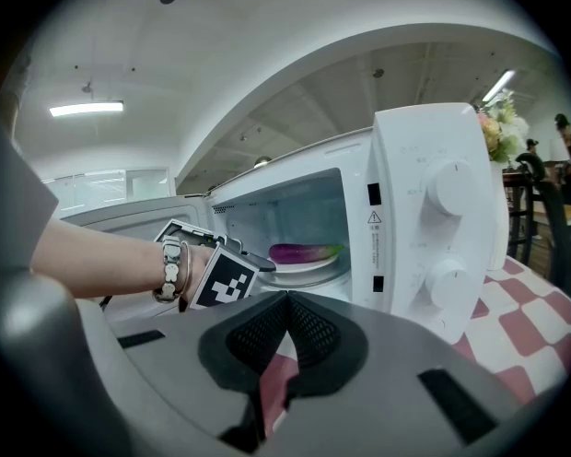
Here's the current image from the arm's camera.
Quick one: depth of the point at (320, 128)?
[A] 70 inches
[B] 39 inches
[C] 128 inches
C

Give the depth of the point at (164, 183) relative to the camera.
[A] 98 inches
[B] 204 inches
A

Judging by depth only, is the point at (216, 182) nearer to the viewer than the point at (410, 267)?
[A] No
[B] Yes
A

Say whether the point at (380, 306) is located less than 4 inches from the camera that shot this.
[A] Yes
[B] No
B

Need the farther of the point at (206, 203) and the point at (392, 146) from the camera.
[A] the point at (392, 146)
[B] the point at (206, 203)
B

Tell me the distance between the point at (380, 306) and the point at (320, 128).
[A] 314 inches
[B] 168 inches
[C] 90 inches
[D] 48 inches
B

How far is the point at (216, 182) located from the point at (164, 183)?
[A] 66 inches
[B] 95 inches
B

